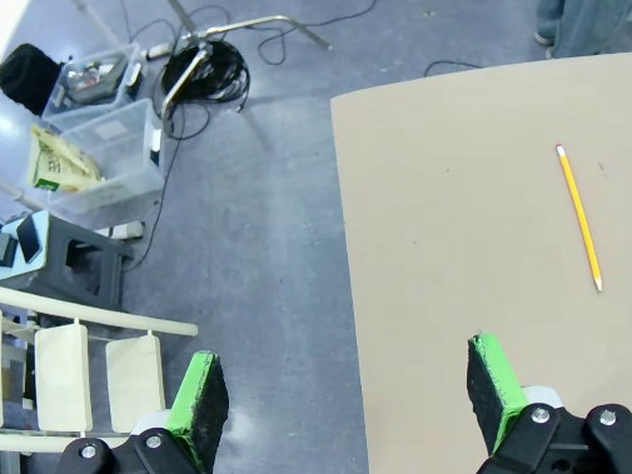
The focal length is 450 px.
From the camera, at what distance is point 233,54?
6.163ft

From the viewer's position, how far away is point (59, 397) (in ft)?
3.479

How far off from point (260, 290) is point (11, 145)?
1907 millimetres

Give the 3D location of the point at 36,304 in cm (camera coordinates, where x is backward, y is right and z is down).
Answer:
(-103.3, -73.6, 18.0)

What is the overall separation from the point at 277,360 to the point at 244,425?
0.770 feet

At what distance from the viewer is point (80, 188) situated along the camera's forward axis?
170.7cm

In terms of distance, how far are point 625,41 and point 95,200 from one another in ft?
7.643

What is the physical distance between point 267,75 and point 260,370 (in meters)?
1.175

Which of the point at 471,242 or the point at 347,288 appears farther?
the point at 347,288

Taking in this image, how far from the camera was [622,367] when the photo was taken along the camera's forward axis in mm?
384

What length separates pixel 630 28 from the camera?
1.474m

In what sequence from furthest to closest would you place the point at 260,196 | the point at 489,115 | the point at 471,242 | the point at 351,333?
the point at 260,196 → the point at 351,333 → the point at 489,115 → the point at 471,242

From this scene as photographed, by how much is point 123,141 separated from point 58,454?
4.504 ft

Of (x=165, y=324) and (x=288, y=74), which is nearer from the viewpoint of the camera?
(x=165, y=324)

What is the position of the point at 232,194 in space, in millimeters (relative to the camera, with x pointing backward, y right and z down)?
(-1638, -307, -155)

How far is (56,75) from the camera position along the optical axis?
6.739ft

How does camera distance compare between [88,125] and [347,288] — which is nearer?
[347,288]

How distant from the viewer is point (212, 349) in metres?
1.439

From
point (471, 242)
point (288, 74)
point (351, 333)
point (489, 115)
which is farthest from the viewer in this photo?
point (288, 74)

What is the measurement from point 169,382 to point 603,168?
1417mm

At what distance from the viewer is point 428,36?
5.438 ft

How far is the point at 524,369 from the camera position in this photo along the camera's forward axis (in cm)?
41.6

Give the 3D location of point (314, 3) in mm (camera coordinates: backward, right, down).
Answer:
(-1879, -9, -1065)
